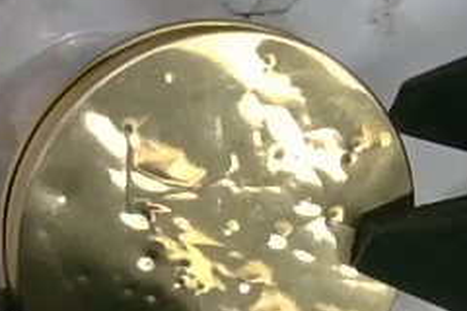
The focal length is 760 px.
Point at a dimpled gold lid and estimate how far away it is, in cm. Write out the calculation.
Pixel: (195, 183)
Opposite edges: (6, 278), (407, 164)
Apparent size = √((407 − 6)² + (278 − 164)²) = 417 px
Actual size ≈ 8.6 cm
Depth = focal length × actual size ÷ apparent size = 760 × 8.6 ÷ 417 = 15.7 cm
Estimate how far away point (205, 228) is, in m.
0.15
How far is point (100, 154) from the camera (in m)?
0.14
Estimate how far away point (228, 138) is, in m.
0.15
